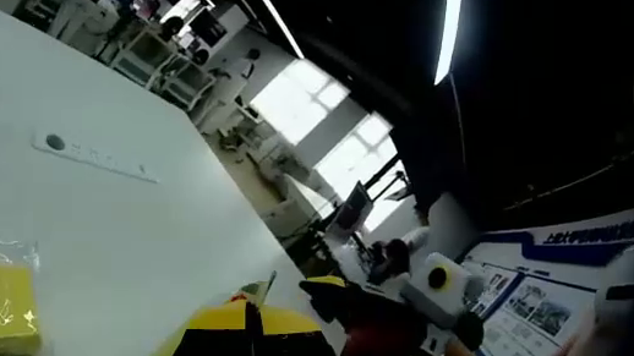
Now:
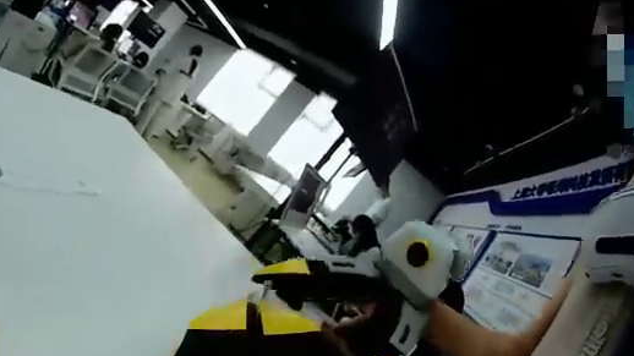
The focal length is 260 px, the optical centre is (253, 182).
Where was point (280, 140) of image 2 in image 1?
[328, 154]
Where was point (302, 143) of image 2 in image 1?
[350, 161]
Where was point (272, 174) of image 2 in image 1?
[315, 187]
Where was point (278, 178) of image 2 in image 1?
[321, 191]
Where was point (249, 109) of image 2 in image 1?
[300, 119]
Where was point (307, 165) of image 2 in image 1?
[358, 183]
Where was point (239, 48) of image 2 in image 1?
[297, 57]
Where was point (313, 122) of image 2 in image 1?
[363, 141]
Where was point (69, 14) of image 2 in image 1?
[132, 2]
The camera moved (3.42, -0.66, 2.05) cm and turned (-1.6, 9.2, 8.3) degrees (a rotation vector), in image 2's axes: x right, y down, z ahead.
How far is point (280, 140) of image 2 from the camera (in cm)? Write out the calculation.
In image 1: (328, 154)
Lens distortion: small
With the camera's turn undone = (328, 154) rotated by (1.6, -9.2, -8.3) degrees = (280, 140)
Parallax in x = 280 - 280 = 0 px, too small to triangulate
Depth by eye: about 502.8 cm
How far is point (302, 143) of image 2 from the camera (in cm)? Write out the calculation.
In image 1: (350, 161)
Lens distortion: small
With the camera's turn undone = (350, 161) rotated by (1.6, -9.2, -8.3) degrees = (301, 144)
Parallax in x = 301 - 302 = -1 px, too small to triangulate
Depth by eye: about 492.6 cm
